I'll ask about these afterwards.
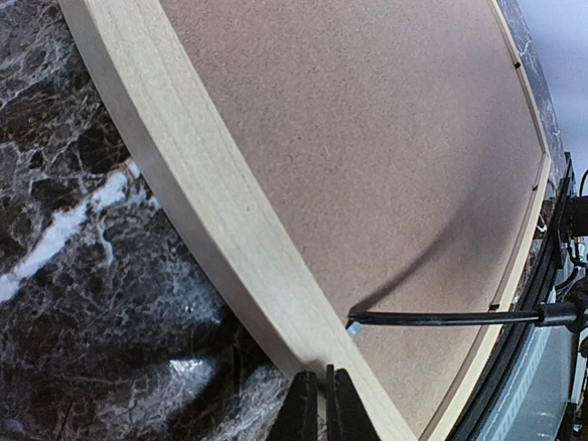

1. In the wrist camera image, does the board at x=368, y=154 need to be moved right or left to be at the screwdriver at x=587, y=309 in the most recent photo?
right
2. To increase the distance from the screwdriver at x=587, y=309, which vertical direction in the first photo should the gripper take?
down
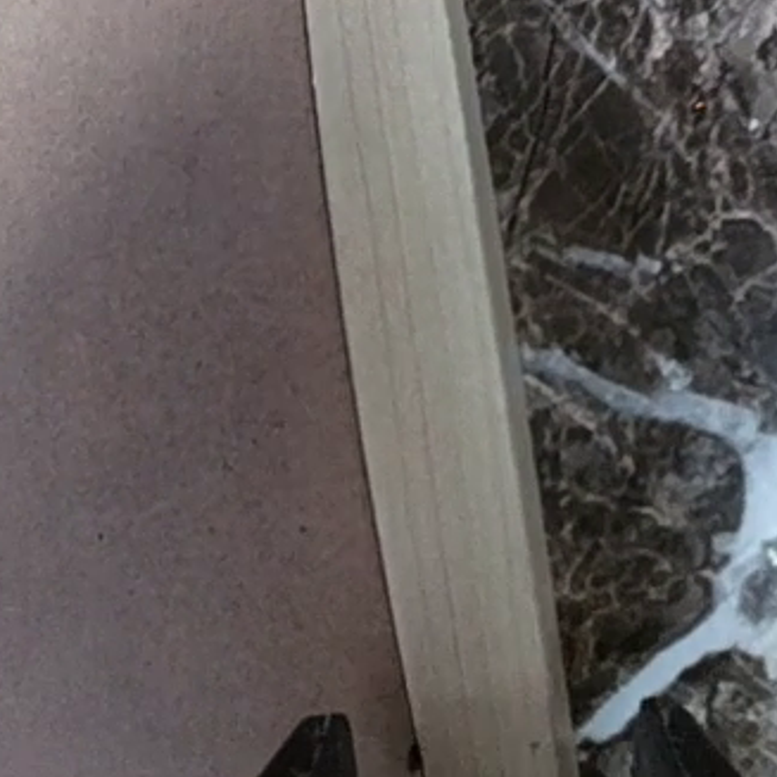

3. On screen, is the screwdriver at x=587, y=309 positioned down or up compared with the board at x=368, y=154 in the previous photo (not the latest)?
down
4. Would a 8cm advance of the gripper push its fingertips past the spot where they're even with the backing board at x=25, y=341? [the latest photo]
yes
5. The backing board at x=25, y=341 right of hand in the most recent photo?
no
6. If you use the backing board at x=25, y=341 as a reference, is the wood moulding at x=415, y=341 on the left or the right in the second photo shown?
right
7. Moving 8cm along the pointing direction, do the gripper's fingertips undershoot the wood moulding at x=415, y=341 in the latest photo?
no
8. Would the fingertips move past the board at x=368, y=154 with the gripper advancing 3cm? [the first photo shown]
no
